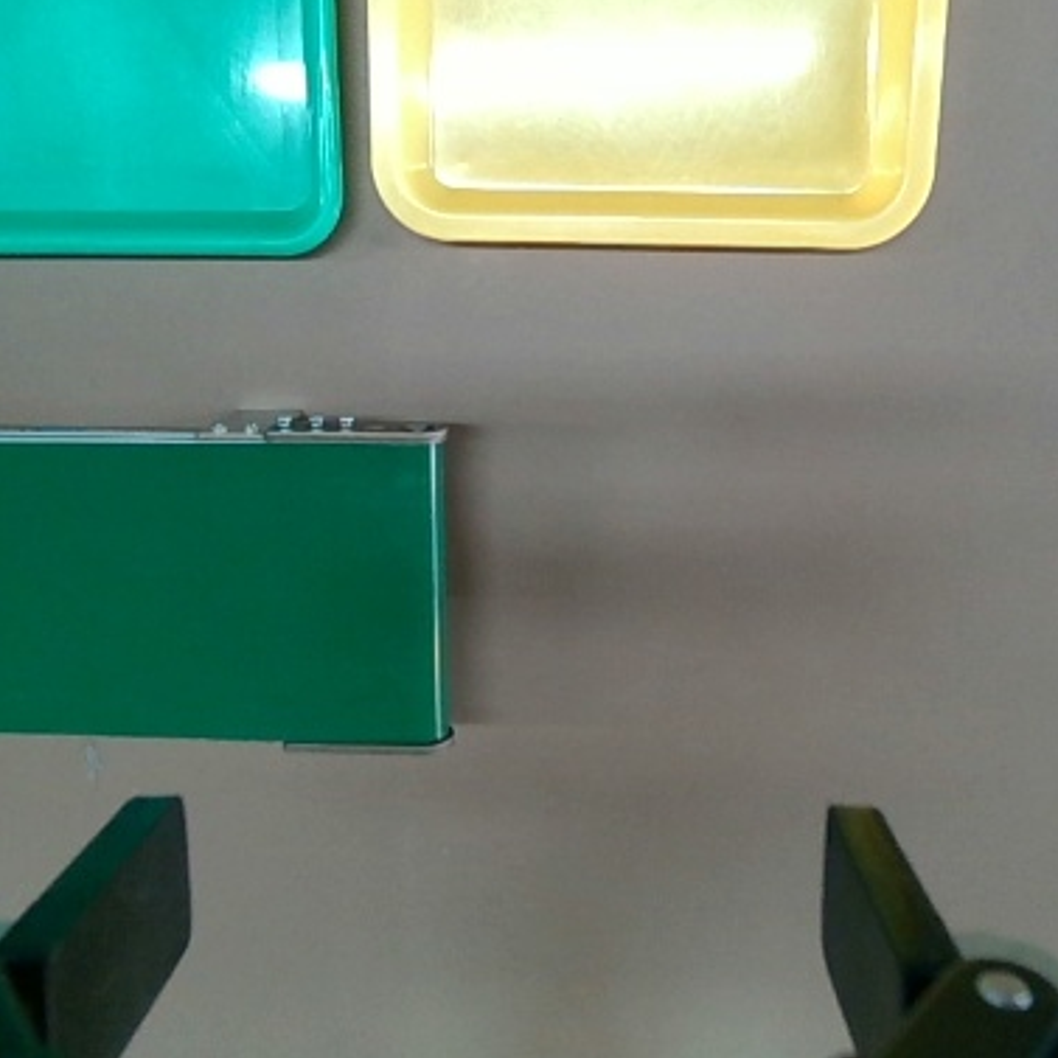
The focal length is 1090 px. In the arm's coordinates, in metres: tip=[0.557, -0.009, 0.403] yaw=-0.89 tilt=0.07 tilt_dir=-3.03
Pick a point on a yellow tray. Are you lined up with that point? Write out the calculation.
Yellow tray: pixel (652, 1)
Spot straight below the gripper: (589, 414)
Gap right in the picture ~ 0.033 m
Gap up in the picture ~ 0.203 m
Picture right, in the arm's axes = (cos(yaw), sin(yaw)) = (cos(-0.89), sin(-0.89)) = (0.629, -0.777)
Picture up, in the arm's axes = (-sin(yaw), cos(yaw)) = (0.777, 0.629)
Move = gap right * picture right + gap up * picture up = 0.033 * (0.629, -0.777) + 0.203 * (0.777, 0.629) = (0.178, 0.102) m
New position = tip + move = (0.557, -0.009) + (0.178, 0.102) = (0.735, 0.093) m
Length of the move = sqrt(0.178**2 + 0.102**2) = 0.205 m
Lined up (within 0.02 m)? 0.205 >= 0.02, so no
